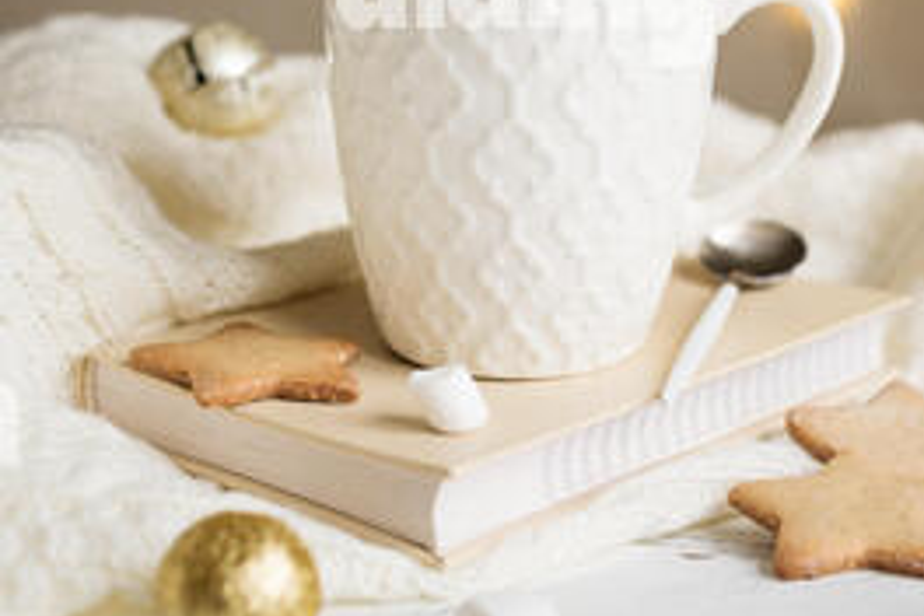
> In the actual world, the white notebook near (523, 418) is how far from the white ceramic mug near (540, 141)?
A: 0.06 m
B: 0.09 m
A
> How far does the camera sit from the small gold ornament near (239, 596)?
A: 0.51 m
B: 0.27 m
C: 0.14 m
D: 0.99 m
A
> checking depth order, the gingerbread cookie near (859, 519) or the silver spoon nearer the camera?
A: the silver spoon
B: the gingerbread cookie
B
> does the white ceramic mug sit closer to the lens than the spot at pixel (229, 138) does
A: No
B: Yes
B
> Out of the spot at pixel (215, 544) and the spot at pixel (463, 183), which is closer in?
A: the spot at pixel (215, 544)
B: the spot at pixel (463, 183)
A
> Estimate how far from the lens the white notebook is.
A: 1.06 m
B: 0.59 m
B
